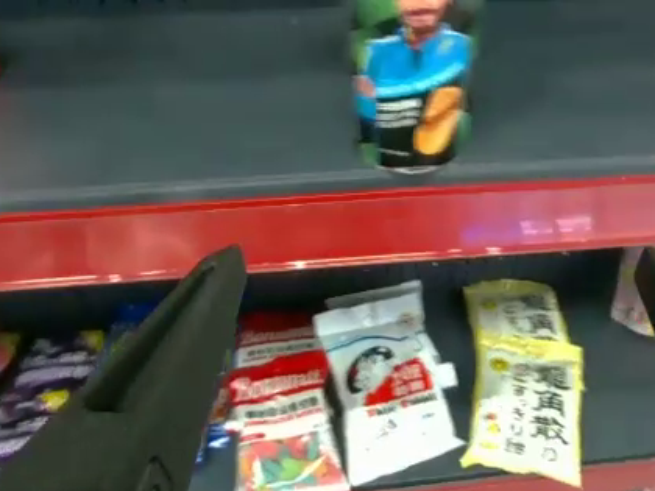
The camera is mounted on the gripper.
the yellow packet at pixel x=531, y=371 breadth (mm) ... 124
